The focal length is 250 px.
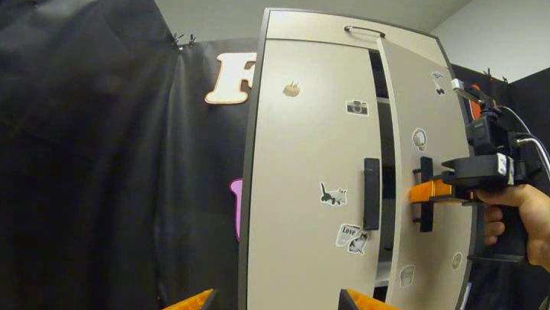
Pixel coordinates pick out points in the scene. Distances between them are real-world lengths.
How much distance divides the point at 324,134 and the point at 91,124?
1.864 feet

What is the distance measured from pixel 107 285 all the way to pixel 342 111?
79.8 centimetres

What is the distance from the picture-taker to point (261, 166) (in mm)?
436

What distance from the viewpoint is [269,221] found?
0.411m

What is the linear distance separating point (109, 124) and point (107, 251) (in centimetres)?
40.9

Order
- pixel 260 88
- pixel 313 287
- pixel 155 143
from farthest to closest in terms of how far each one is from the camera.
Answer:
1. pixel 155 143
2. pixel 260 88
3. pixel 313 287

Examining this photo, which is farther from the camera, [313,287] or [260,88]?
[260,88]

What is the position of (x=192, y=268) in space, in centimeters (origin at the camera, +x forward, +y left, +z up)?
(78.0, 31.3, -46.9)

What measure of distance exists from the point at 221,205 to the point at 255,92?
530 millimetres

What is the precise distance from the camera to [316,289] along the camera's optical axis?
37.8cm

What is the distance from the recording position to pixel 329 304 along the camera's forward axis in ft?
1.215

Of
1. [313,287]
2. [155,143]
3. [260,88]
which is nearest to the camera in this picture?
[313,287]

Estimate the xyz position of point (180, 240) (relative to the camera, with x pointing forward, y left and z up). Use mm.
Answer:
(806, 356, -348)

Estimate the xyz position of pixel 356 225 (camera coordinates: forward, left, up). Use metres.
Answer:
(0.408, -0.149, -0.143)

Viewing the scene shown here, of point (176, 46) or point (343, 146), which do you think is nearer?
point (343, 146)

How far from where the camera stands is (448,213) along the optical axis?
0.367m

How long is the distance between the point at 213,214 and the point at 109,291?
484 millimetres

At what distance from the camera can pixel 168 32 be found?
0.872 m

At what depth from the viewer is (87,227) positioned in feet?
1.517

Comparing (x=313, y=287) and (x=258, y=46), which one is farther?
(x=258, y=46)

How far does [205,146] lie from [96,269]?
62.0 cm

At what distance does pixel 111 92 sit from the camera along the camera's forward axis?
568 mm

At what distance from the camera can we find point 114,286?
50.8 cm
